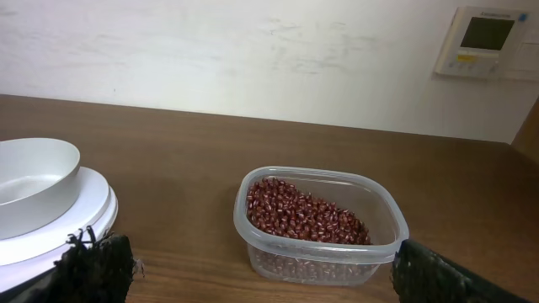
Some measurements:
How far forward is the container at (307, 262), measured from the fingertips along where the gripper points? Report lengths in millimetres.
Approximately 108 millimetres
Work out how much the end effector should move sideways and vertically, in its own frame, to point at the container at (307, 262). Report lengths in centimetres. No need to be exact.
4 centimetres to the right, then 12 centimetres down
